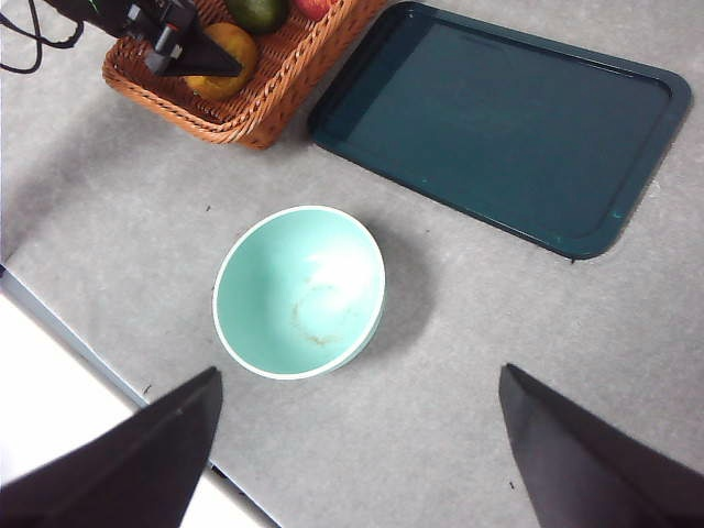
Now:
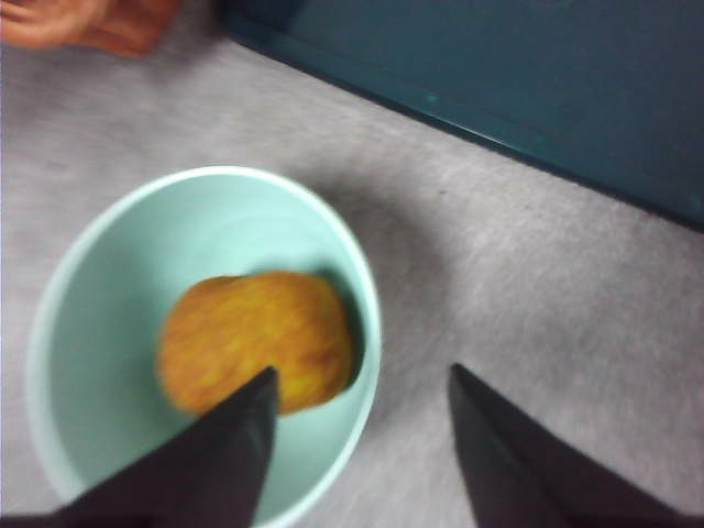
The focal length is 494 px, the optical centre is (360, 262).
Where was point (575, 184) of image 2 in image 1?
[499, 229]
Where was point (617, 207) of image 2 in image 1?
[520, 242]
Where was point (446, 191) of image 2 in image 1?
[429, 230]
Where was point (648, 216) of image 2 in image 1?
[537, 247]
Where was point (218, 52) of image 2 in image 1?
[307, 150]
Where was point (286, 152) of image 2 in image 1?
[342, 206]
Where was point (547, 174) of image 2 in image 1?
[484, 223]
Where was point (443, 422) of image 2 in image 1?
[419, 352]
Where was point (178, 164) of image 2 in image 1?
[280, 210]
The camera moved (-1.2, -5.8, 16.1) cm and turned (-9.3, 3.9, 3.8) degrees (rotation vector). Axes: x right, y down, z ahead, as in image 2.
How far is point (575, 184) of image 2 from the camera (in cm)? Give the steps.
In image 1: (499, 229)
Lens distortion: small
With the camera's turn undone = (499, 229) rotated by (9.3, -3.9, -3.8) degrees = (461, 140)
Disparity in x = 461 − 575 = -114 px
Pixels from centre = 461 − 360 = 101 px
Depth = (focal length × move right − pixels from centre × move ahead) ÷ disparity = (494 × (-1.2) − 101 × 16.1) ÷ (-114) = (-592.8 − 1626.1) ÷ (-114) = -2218.9 ÷ (-114) = 19.5 cm
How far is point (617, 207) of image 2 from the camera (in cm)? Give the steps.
In image 1: (520, 242)
Lens distortion: small
With the camera's turn undone = (520, 242) rotated by (9.3, -3.9, -3.8) degrees = (482, 152)
Disparity in x = 482 − 617 = -135 px
Pixels from centre = 482 − 360 = 122 px
Depth = (focal length × move right − pixels from centre × move ahead) ÷ disparity = (494 × (-1.2) − 122 × 16.1) ÷ (-135) = (-592.8 − 1964.2) ÷ (-135) = -2557 ÷ (-135) = 18.9 cm
